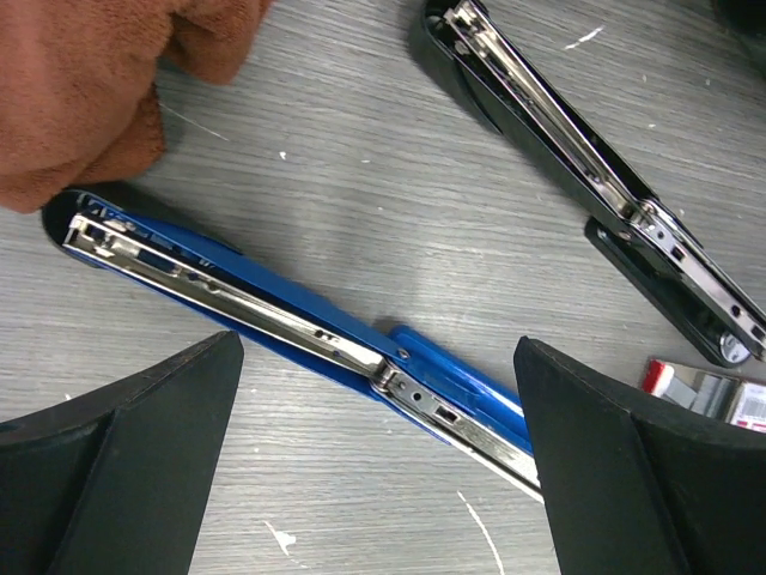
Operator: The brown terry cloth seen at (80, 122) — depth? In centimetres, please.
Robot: 12.5 cm.
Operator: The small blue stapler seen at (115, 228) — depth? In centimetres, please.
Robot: 16.9 cm.
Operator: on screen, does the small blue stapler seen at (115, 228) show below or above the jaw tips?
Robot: In the image, the small blue stapler seen at (115, 228) is above the jaw tips.
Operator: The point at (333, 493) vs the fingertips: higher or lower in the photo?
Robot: In the photo, the point at (333, 493) appears lower than the fingertips.
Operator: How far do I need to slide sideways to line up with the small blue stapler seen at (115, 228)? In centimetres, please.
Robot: For the small blue stapler seen at (115, 228): 9.5 cm to the left.
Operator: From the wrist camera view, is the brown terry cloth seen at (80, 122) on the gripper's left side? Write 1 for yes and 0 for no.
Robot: 1
